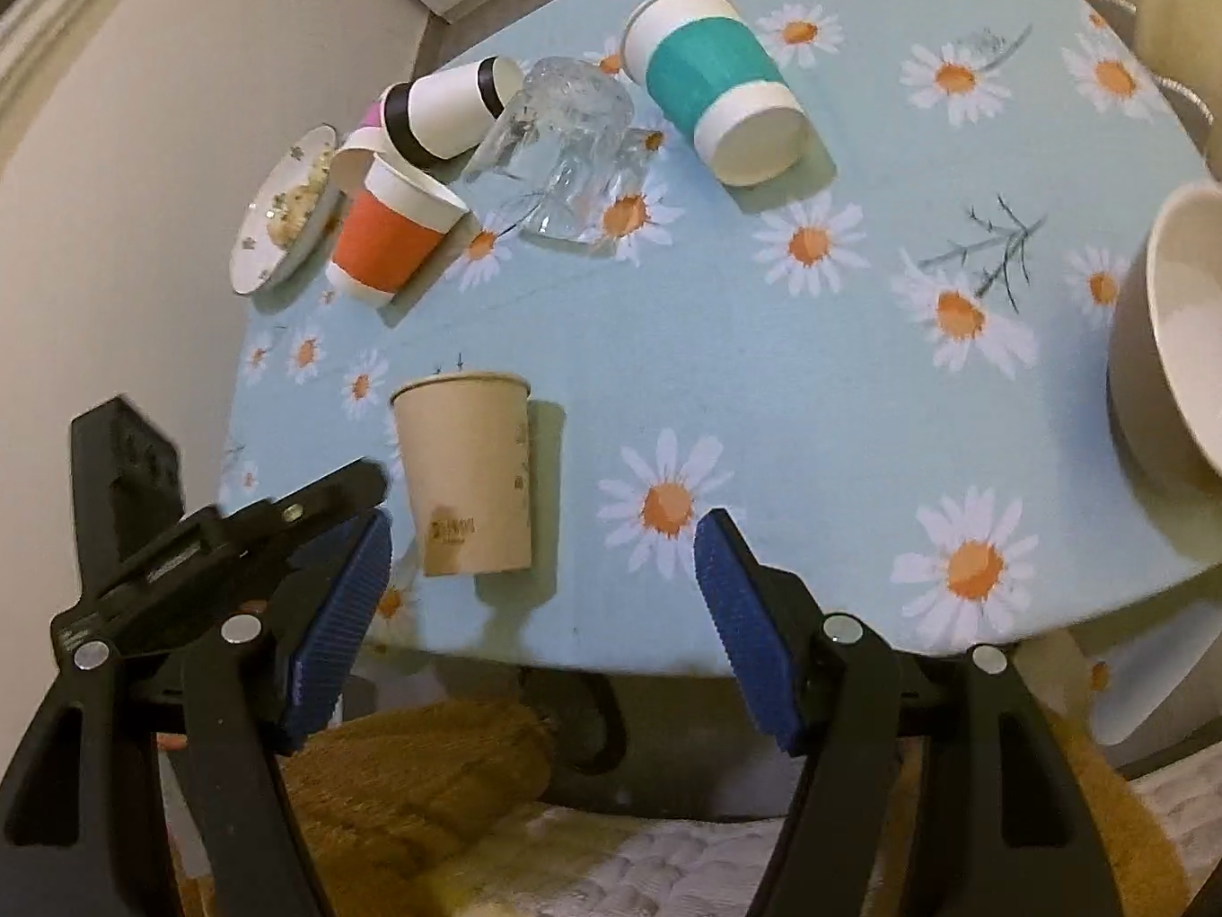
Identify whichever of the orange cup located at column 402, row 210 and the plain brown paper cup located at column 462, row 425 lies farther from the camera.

The orange cup lies farther out.

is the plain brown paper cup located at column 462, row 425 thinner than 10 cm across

yes

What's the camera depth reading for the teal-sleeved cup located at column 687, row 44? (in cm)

Estimated at 21.6 cm.

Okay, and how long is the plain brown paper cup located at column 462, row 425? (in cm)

close to 8.8 cm

